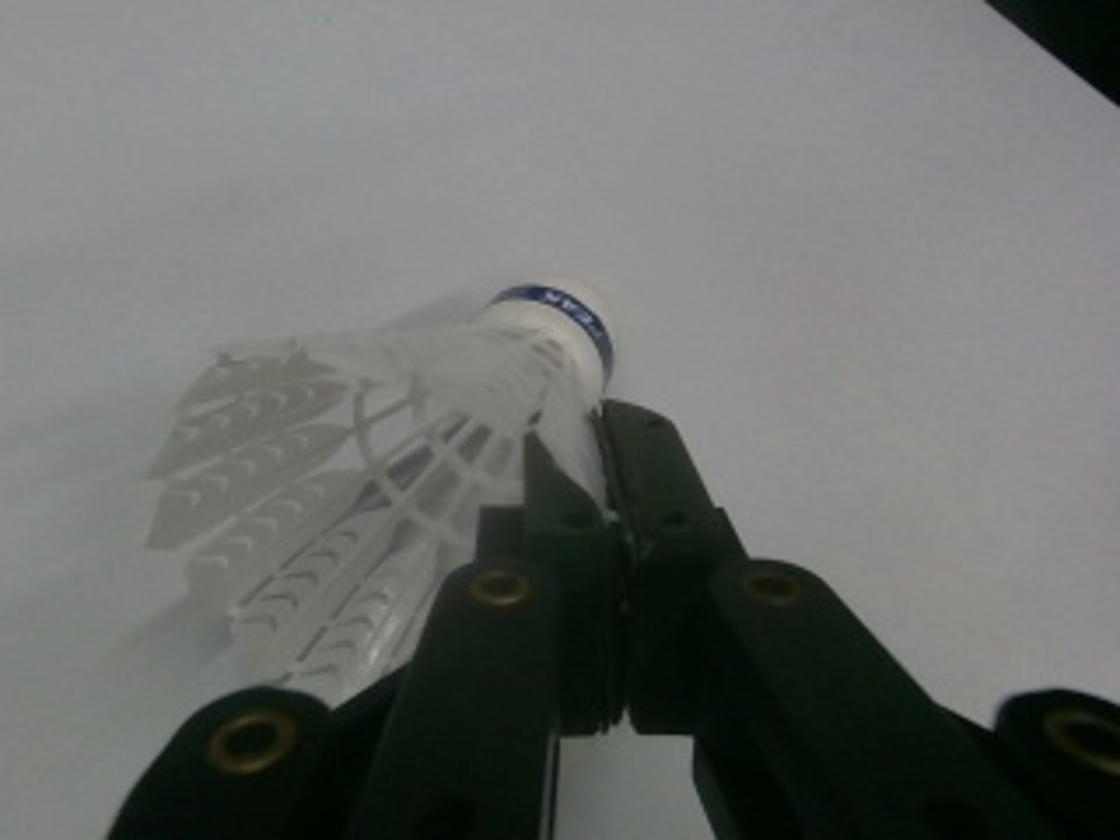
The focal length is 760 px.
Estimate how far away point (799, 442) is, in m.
0.167
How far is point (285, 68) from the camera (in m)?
0.182
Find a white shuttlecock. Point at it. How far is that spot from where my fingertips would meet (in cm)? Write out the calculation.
Where the fingertips would meet: pixel (583, 470), depth: about 11.4 cm
White shuttlecock: pixel (344, 446), depth: about 11.5 cm
Ahead = object depth - fingertip depth = 11.5 - 11.4 = 0.1 cm
Right of the fingertips: about -3.6 cm
Down from the fingertips: about -0.3 cm
Total distance = sqrt(ahead^2 + right^2 + down^2) = sqrt(0.1^2 + (-3.6)^2 + (-0.3)^2) = 3.6 cm
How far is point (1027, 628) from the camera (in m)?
0.158
